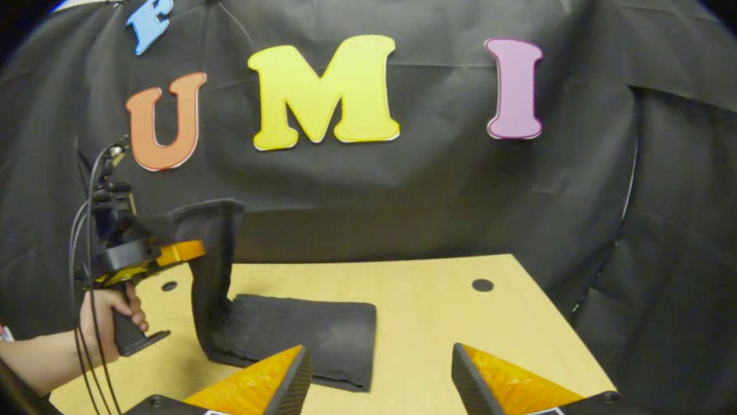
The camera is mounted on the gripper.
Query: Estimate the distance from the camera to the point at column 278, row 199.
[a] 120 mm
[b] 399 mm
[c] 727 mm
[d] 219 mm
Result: [c] 727 mm
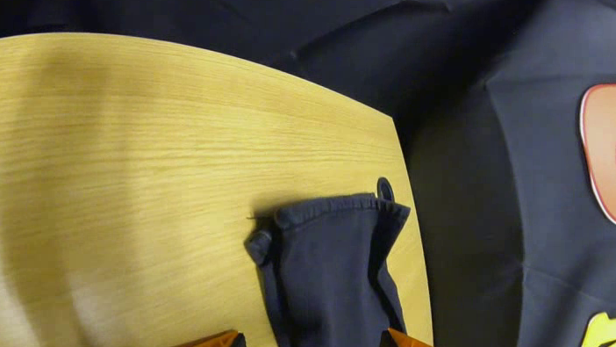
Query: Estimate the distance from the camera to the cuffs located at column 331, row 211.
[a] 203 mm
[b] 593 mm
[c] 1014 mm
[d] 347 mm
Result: [a] 203 mm
